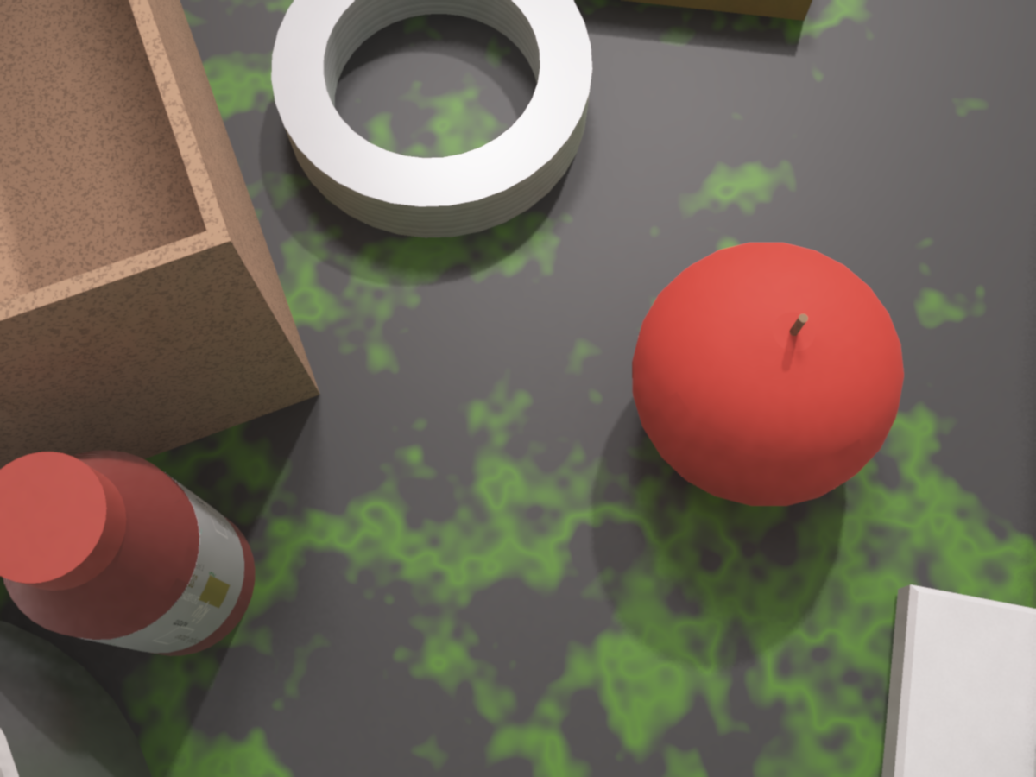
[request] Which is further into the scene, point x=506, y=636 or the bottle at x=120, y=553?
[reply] point x=506, y=636
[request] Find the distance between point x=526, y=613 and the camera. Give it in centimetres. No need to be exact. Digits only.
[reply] 34
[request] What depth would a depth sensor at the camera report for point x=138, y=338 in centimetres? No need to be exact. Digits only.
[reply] 28
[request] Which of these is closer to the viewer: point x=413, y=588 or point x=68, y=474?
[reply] point x=68, y=474
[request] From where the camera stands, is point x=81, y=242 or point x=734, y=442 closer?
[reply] point x=734, y=442
